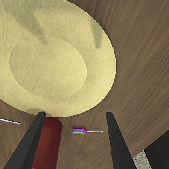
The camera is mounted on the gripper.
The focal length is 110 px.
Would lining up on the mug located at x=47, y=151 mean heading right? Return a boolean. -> false
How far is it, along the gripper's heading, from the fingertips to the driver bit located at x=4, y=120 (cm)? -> 7.4cm
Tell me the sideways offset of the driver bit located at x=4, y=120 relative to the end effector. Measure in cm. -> left: 20.0cm
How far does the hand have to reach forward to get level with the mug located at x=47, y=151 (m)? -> 0.006m
